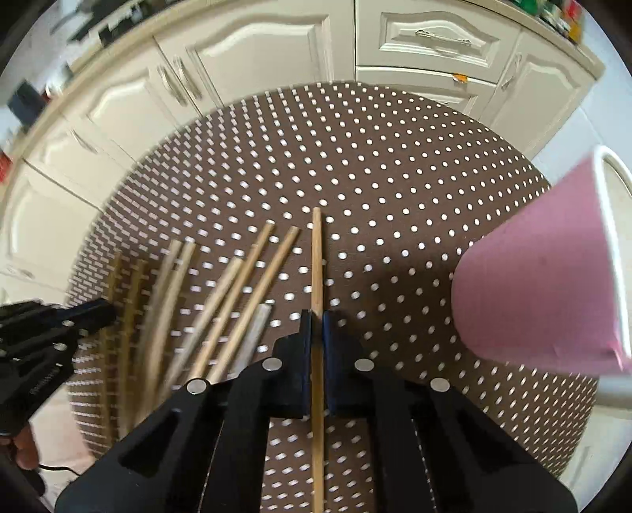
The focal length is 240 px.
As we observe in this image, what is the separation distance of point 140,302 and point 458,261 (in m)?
0.219

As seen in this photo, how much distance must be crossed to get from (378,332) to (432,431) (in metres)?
0.074

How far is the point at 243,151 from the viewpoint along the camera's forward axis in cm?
16.6

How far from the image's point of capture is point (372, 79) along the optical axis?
0.450m

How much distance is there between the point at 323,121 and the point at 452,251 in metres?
0.132

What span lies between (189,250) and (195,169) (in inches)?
2.74

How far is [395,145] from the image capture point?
15.4 centimetres

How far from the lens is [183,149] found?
17.7 centimetres

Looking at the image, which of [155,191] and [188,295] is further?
[155,191]

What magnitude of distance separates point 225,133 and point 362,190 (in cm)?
12.4

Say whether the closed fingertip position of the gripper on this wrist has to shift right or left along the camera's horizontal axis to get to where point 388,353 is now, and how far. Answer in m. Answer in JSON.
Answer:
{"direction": "right", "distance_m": 0.039}

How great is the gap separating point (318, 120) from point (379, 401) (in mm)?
182

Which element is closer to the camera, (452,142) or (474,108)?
(452,142)

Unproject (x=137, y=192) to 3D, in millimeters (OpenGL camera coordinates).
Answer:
(-160, 58, -171)

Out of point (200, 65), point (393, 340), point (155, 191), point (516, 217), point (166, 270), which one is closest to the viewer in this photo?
point (516, 217)

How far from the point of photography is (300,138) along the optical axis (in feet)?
0.544

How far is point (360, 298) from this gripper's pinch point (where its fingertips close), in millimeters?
27

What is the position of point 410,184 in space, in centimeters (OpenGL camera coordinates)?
(6.2, 4.7, -14.5)

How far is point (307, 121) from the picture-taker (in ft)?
0.551

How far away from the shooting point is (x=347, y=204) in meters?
0.146

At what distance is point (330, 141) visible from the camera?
0.160 meters

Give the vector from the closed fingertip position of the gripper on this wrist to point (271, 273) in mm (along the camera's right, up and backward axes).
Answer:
(-26, 28, -8)

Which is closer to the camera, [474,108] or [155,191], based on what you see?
[155,191]

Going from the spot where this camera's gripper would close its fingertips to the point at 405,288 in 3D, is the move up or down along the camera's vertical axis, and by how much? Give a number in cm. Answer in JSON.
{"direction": "up", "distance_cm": 1.9}

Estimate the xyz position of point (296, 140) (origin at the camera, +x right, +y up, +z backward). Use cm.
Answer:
(-1.4, 8.5, -16.3)

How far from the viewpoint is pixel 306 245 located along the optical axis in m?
0.142

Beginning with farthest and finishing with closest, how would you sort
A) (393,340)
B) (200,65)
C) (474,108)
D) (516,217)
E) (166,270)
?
(474,108) → (200,65) → (166,270) → (393,340) → (516,217)
